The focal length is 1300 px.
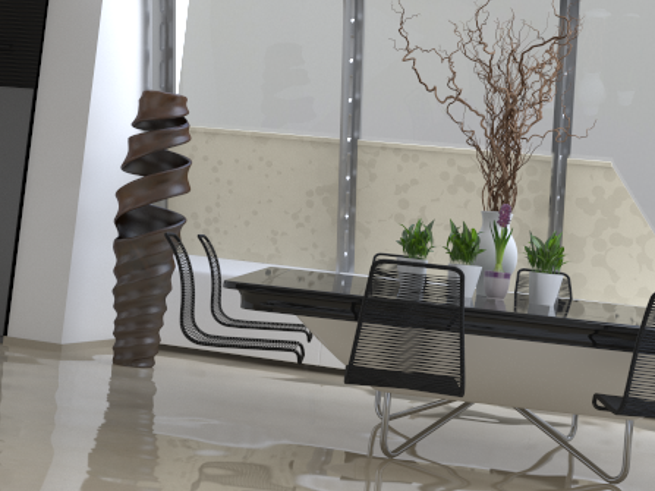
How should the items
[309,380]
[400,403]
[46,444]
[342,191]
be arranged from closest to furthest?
1. [46,444]
2. [400,403]
3. [309,380]
4. [342,191]

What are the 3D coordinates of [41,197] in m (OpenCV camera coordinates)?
(-2.01, -0.34, 9.07)

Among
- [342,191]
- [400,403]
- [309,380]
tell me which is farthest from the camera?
[342,191]

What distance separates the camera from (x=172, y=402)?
23.4 feet

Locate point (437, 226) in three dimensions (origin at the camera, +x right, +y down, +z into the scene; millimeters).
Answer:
(812, -146, 9699)

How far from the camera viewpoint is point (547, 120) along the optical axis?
9.33 metres

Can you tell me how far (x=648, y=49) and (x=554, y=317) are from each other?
4.45m

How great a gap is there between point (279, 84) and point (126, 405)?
3.70m

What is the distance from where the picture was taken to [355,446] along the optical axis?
20.8 feet

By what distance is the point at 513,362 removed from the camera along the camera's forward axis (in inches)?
219

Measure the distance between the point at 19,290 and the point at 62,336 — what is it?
1.50ft

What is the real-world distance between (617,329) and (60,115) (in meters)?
5.11

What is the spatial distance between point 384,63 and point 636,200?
2.05 m

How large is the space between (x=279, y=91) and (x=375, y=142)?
859 mm

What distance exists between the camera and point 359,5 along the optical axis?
372 inches

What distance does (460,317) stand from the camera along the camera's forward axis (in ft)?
15.7

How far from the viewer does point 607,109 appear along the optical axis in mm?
9194

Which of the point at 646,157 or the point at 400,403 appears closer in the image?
the point at 400,403

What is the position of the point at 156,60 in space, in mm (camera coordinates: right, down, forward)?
(-1310, -1407, 9805)

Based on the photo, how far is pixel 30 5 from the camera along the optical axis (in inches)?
360

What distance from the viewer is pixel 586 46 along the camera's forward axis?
359 inches

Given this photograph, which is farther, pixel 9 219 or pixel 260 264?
pixel 260 264

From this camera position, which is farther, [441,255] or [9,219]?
[441,255]
